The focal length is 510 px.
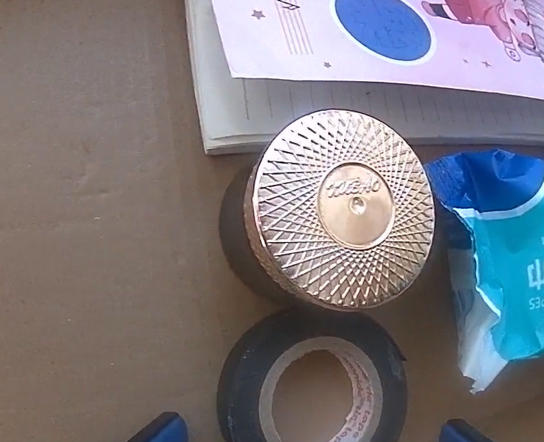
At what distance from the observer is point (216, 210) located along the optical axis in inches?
7.95

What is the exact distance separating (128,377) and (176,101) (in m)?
0.109

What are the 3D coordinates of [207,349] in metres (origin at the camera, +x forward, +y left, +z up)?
(0.190, 0.025, -0.048)

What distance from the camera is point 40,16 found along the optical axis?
0.190 metres

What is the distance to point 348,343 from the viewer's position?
6.85 inches

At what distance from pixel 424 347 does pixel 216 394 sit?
3.49 inches

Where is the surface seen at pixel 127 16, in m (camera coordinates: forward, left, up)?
(0.203, 0.062, 0.089)

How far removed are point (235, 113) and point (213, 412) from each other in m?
0.111

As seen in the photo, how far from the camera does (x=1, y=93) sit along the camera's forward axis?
0.179 metres

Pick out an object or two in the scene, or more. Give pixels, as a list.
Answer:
- gold patterned lid (344, 207)
- black tape roll (312, 414)

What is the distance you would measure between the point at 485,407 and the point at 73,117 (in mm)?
217

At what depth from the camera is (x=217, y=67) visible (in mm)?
188

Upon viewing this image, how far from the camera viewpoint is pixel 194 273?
19.4 cm

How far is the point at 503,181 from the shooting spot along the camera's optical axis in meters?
0.185

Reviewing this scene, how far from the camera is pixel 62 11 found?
193 millimetres
